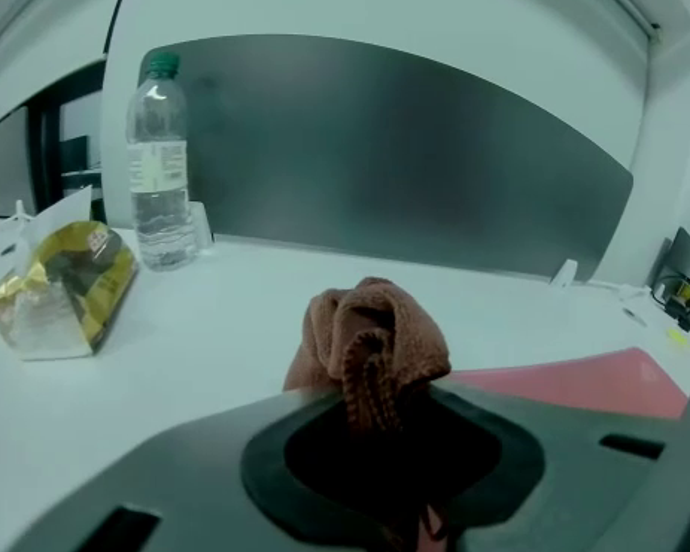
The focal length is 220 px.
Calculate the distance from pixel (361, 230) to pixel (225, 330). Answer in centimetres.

18.4 cm

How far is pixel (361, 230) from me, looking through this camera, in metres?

0.277 m

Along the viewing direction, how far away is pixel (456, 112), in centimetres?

19.4 cm

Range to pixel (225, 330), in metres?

0.172 m

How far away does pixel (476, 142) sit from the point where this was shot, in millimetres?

208 mm

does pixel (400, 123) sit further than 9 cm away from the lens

yes

